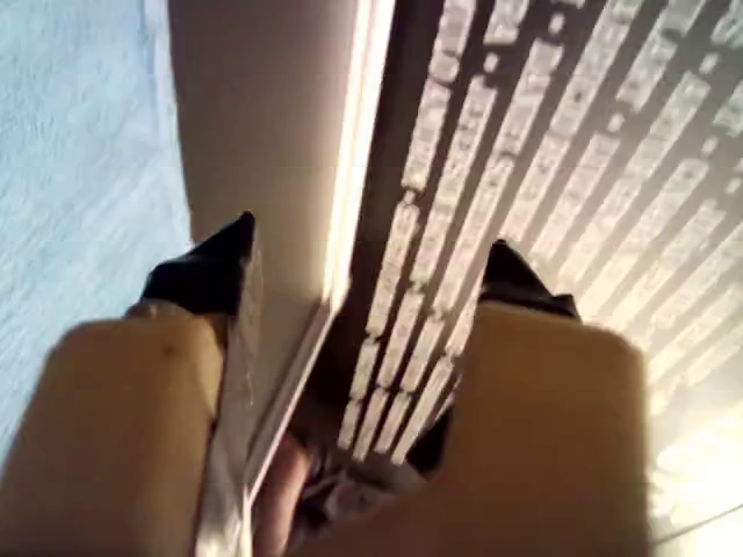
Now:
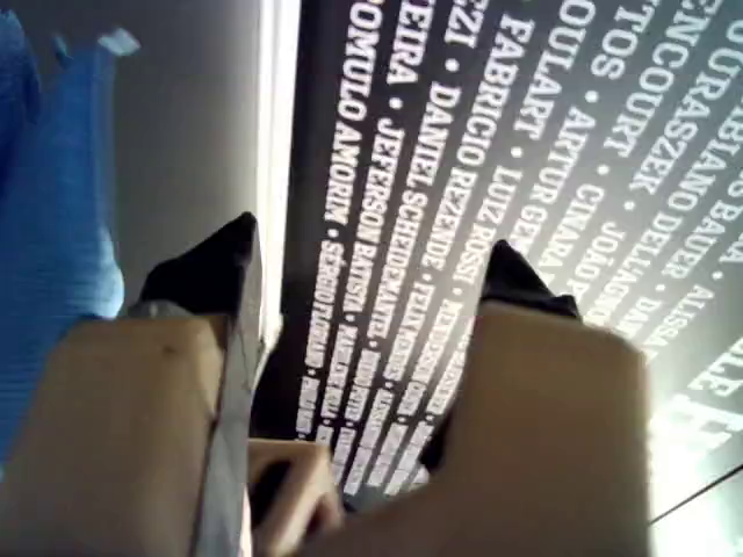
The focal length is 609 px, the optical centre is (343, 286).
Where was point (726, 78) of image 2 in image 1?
out of view
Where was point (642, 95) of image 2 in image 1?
out of view
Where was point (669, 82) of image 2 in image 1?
out of view
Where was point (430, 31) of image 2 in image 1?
out of view
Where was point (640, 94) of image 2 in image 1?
out of view
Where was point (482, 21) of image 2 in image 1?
out of view
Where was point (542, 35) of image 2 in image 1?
out of view
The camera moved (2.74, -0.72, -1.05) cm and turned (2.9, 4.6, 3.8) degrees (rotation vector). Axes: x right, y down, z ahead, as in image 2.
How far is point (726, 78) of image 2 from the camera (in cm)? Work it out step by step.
Match in image 1: out of view, so can't triangulate
Estimated depth ≈ 51.0 cm
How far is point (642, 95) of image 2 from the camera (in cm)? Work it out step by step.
Match in image 1: out of view, so can't triangulate
Estimated depth ≈ 54.0 cm
